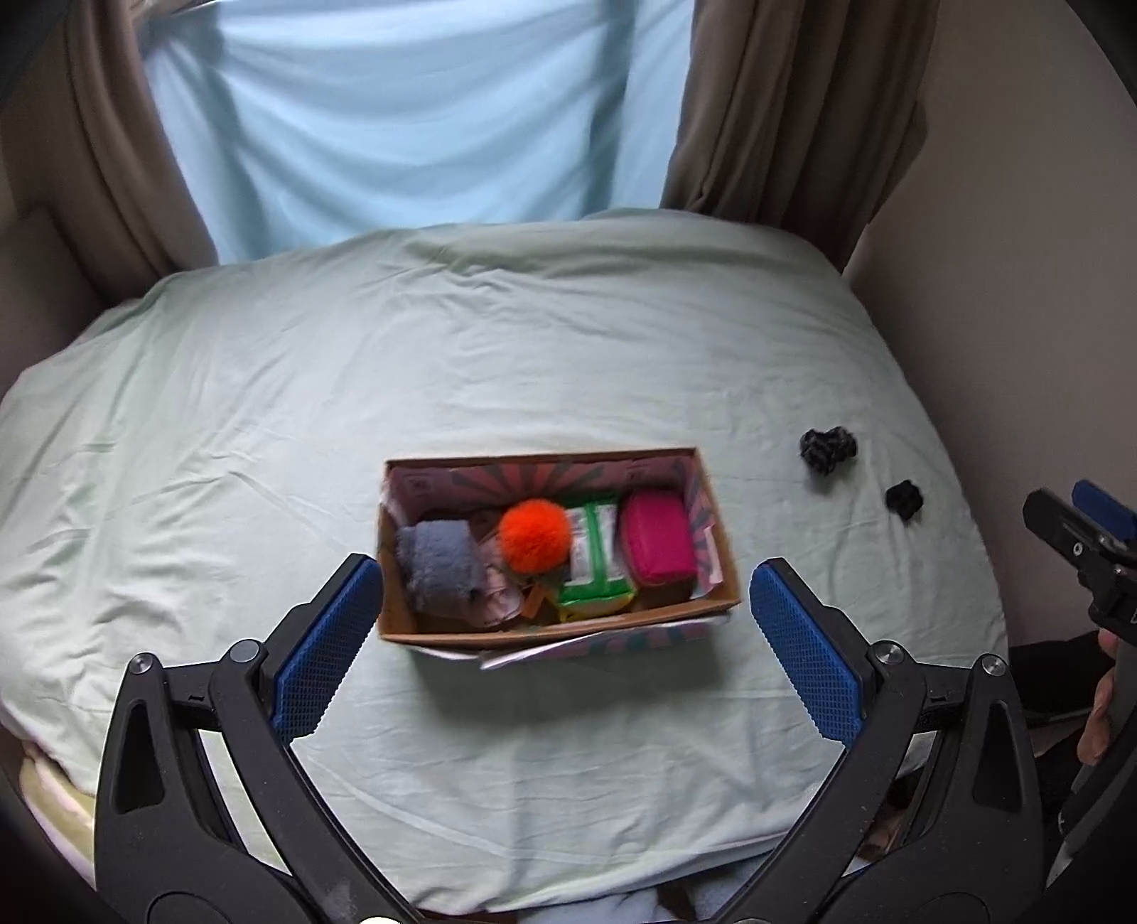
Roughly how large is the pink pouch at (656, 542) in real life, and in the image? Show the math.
True size ≈ 10.5 cm
Endpoints: (647, 488), (664, 586)
Size in pixels = √((664 - 647)² + (586 - 488)²) = 99 px
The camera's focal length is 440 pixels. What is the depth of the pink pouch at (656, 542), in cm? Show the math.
Distance = focal length × true size / size in pixels = 440 × 10.5 / 99 = 46.7 cm
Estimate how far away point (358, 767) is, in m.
0.30
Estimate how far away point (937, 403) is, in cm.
71.1
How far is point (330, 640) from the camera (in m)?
0.08
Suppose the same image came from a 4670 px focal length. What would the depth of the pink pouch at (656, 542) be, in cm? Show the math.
Distance = focal length × true size / size in pixels = 4670 × 10.5 / 99 = 495.3 cm
